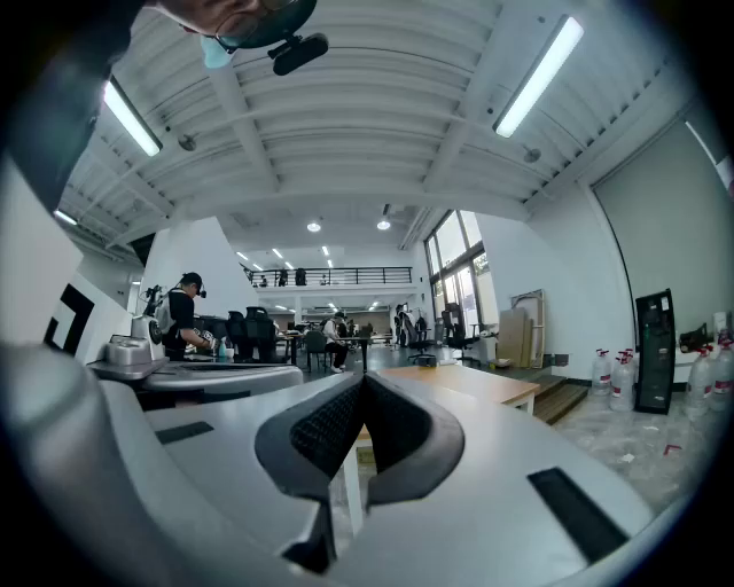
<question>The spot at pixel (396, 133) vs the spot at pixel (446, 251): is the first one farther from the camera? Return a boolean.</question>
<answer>False</answer>
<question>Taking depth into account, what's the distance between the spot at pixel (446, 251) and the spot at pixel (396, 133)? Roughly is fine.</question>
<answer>Approximately 4.9 m.</answer>
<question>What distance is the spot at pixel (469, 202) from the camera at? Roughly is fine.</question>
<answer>Approximately 2.0 m.</answer>
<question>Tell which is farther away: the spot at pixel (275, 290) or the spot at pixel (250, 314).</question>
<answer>The spot at pixel (275, 290).</answer>
